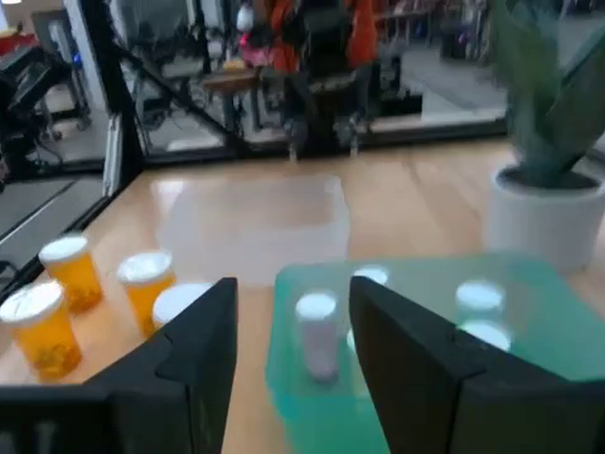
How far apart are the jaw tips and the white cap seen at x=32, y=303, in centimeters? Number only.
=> 27.3
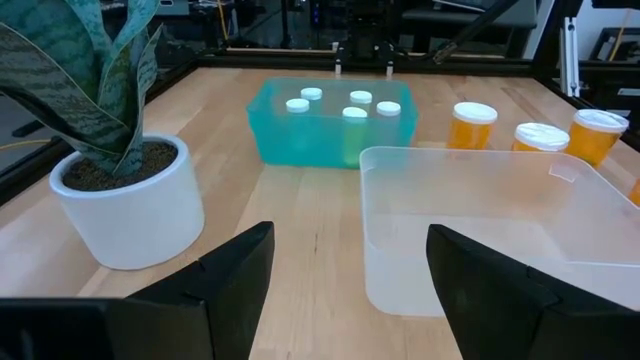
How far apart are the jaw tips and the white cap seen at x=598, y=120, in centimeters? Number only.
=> 37.5
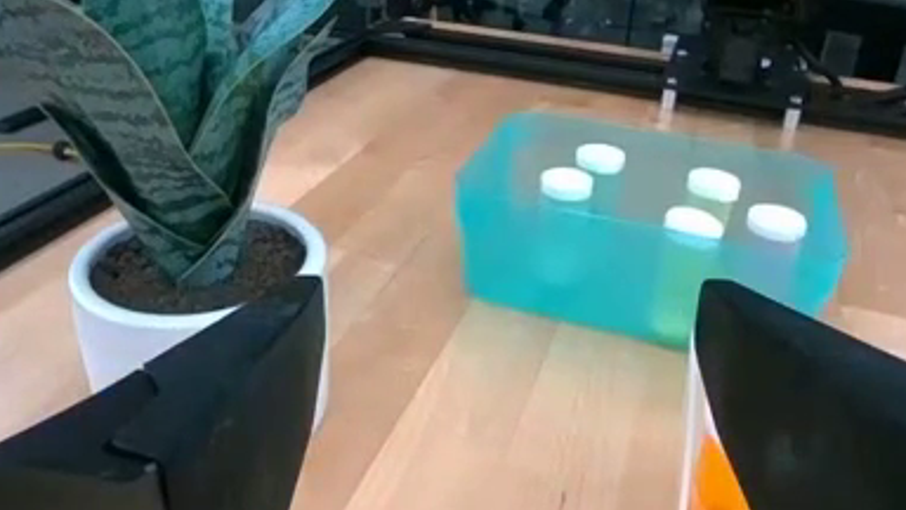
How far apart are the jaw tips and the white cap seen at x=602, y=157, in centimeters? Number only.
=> 33.9
